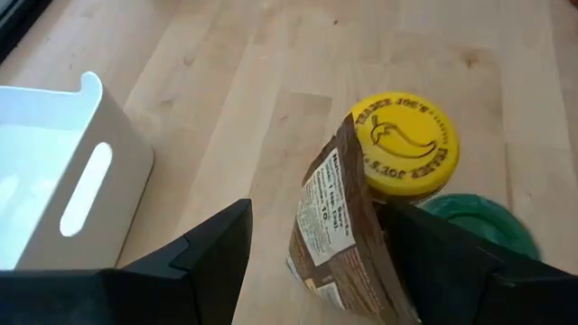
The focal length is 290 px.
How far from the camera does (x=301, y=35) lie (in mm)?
291

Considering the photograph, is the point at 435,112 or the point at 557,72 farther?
the point at 557,72

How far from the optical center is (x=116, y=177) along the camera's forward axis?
19.8cm

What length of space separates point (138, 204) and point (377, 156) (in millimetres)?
196

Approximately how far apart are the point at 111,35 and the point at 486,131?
375 millimetres

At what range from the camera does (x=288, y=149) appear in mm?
240

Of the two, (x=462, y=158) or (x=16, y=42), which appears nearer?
(x=462, y=158)

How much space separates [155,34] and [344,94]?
0.690 feet

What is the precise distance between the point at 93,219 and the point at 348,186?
163 millimetres

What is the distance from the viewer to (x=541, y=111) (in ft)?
0.776

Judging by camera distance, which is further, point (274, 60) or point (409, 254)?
point (274, 60)

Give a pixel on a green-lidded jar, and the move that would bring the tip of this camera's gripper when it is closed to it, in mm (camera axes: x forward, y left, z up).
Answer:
(474,221), offset (-6, -55, -1)

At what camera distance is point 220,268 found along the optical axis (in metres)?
0.072

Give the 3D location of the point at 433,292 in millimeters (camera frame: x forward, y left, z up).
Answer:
(78, -38, -34)

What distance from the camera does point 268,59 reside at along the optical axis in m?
0.281

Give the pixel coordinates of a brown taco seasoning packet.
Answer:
(339, 229)

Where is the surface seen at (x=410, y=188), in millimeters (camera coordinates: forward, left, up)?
(110, -45, -9)

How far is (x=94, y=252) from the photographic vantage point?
0.612ft

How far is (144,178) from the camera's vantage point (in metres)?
0.233
